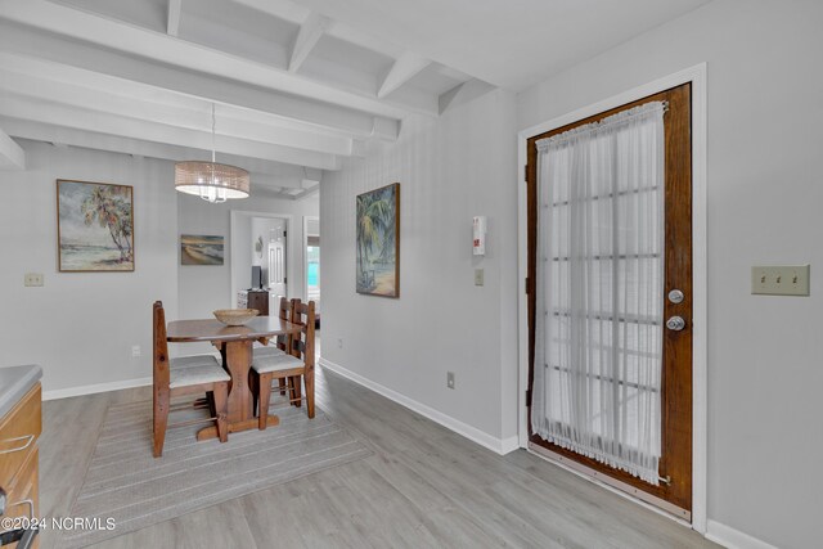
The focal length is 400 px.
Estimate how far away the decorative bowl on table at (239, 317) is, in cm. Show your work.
Opposite edges: (213, 315), (258, 315)
True size: about 35.2 cm
Apparent size = 258 - 213 = 45 px
Distance from the camera = focal length * true size / apparent size = 400 * 35.2 / 45 = 312.9 cm
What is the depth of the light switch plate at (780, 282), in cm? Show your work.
Opposite edges: (750, 280), (810, 280)
True size: about 23.7 cm
Apparent size = 810 - 750 = 60 px
Distance from the camera = focal length * true size / apparent size = 400 * 23.7 / 60 = 158.0 cm
